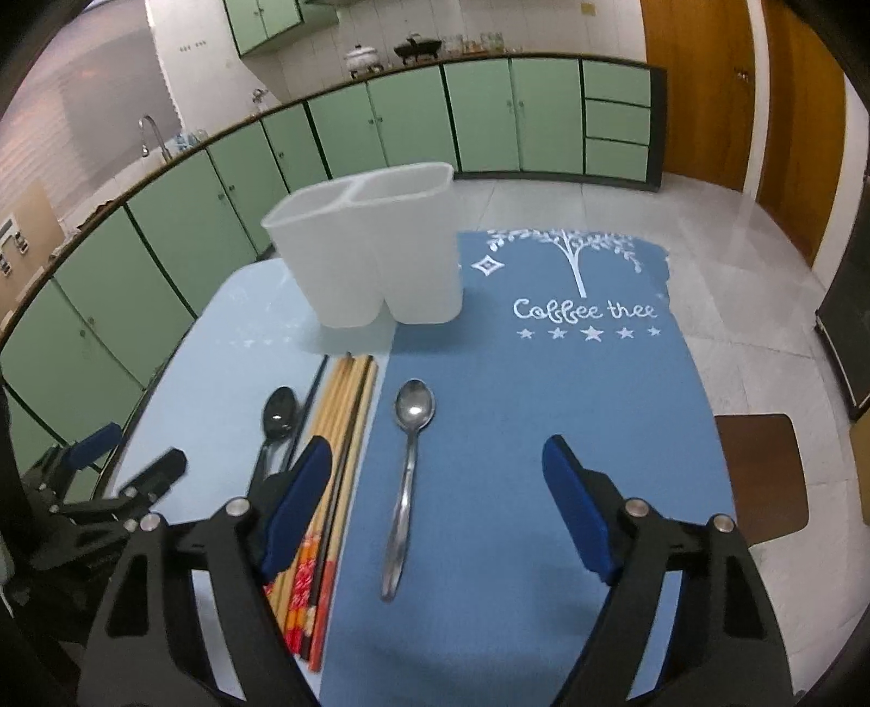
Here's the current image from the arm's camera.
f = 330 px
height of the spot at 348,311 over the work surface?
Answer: 0.8in
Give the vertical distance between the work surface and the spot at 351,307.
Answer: 0.9in
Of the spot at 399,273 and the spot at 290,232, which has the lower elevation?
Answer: The spot at 399,273
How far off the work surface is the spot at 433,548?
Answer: 0.0in
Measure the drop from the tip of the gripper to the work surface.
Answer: 3.2in
